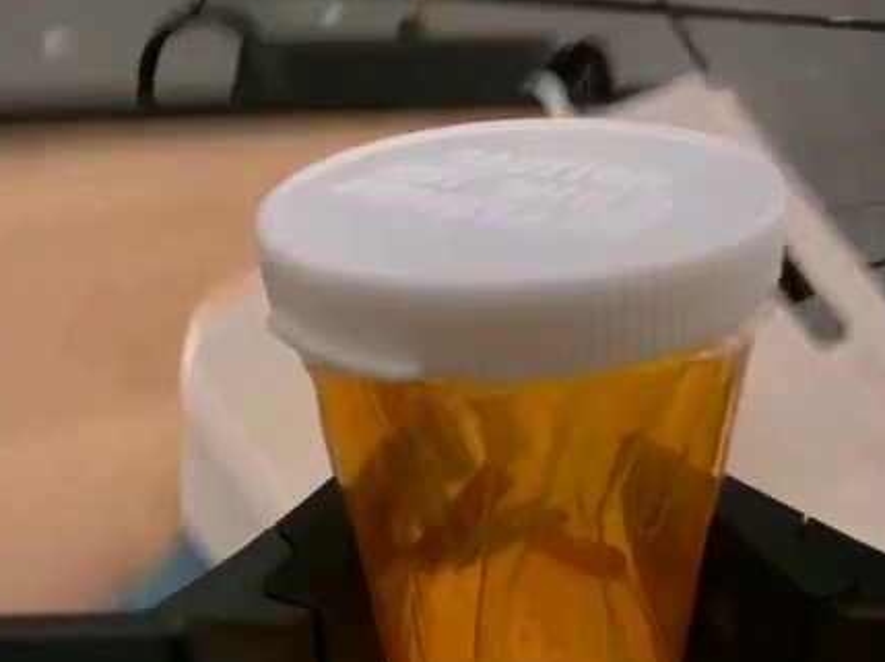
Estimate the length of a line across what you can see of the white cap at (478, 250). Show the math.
Physical size: about 5.0 cm
Edge pixels: (260, 250), (780, 250)
Size in the image = 780 - 260 = 520 px
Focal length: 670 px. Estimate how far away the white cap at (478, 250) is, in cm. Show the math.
Depth = focal length * physical size / size in the image = 670 * 5.0 / 520 = 6.4 cm
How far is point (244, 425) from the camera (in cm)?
22.2
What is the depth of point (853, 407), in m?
0.433
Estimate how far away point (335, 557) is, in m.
0.068
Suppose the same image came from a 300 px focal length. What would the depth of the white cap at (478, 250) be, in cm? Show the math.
Depth = focal length * physical size / size in the image = 300 * 5.0 / 520 = 2.9 cm
